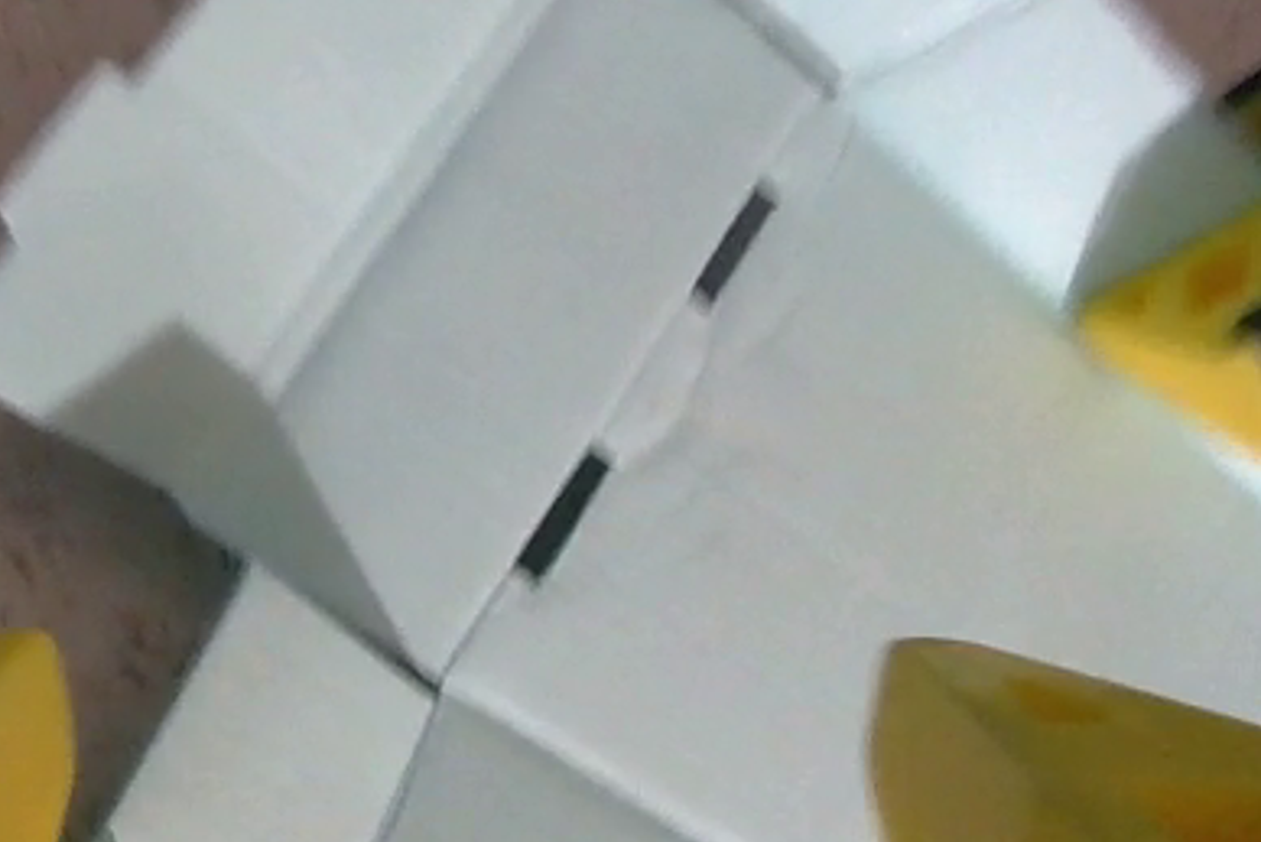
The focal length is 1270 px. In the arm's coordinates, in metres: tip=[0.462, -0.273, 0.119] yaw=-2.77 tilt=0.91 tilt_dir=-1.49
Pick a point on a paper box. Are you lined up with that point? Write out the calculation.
Paper box: at (554, 277)
Spot straight below the gripper: (277, 718)
Offset right in the picture ≈ 0.032 m
Offset up in the picture ≈ 0.055 m
Picture right, in the arm's axes = (cos(yaw), sin(yaw)) = (cos(-2.77), sin(-2.77)) = (-0.932, -0.363)
Picture up, in the arm's axes = (-sin(yaw), cos(yaw)) = (0.363, -0.932)
Move = offset right × picture right + offset up × picture up = 0.032 × (-0.932, -0.363) + 0.055 × (0.363, -0.932) = (-0.010, -0.063) m
Target = tip + move = (0.462, -0.273) + (-0.010, -0.063) = (0.452, -0.336) m
Distance to move = √((-0.010)² + (-0.063)²) = 0.064 m
Lined up (within 0.02 m)? 0.064 ≥ 0.02, so no
